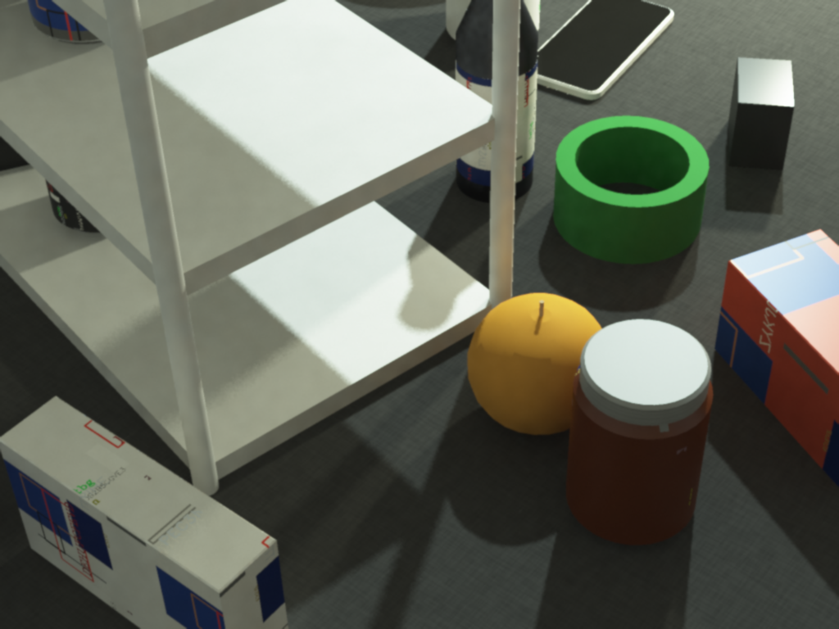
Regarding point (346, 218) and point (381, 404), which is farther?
point (346, 218)

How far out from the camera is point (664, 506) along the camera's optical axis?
2.601 feet

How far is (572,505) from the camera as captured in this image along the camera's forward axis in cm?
82.5

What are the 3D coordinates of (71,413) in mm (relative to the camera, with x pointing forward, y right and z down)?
(777, -180, 51)

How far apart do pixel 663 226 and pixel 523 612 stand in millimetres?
302

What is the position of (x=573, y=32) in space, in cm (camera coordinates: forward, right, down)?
(118.8, 12.2, -22.4)

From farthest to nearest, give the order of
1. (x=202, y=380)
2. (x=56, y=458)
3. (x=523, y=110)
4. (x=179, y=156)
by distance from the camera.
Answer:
(x=523, y=110) → (x=202, y=380) → (x=179, y=156) → (x=56, y=458)

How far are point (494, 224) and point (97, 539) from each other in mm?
303

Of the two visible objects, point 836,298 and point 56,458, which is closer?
point 56,458

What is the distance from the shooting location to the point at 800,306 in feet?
2.79

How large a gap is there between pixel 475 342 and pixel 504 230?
0.08 meters

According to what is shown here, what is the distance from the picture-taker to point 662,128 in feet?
3.35

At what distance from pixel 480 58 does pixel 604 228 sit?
0.14 meters

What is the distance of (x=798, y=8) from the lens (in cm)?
122.3

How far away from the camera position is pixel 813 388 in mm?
838

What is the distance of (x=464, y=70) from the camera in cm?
98.2

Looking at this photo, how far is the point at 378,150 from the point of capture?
0.83 meters
